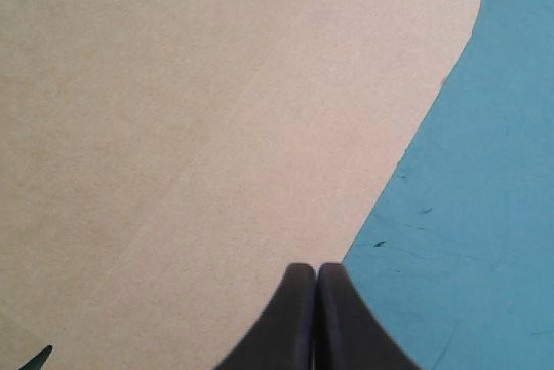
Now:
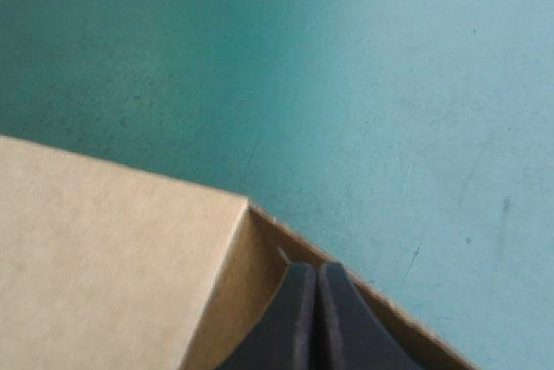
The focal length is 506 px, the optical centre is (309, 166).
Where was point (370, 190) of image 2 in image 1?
out of view
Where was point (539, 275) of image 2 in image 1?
[524, 31]
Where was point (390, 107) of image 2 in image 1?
out of view
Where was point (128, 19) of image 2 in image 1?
out of view
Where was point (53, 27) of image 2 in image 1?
out of view
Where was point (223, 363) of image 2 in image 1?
on the gripper
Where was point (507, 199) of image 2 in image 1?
out of view
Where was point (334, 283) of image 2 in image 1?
on the gripper
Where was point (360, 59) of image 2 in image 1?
out of view
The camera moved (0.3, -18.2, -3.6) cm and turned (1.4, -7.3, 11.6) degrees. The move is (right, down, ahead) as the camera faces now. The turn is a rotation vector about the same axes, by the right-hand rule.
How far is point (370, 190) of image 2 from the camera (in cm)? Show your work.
Match in image 1: out of view, so can't triangulate
Depth ~ 38.3 cm
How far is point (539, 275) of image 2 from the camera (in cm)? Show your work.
Match in image 1: (524, 31)
Lens distortion: small
Without the rotation = (524, 31) rotated by (-1.4, 7.3, -11.6) degrees = (569, -13)
Shift in y = -13 - 275 = -288 px
Pixels from centre = -13 - 166 = -179 px
Depth = (focal length * move down - pixels from centre * move ahead) / shift = (506 * (-18.2) - (-179) * (-3.6)) / (-288) = (-9209.2 - 644.4) / (-288) = -9853.6 / (-288) = 34.2 cm
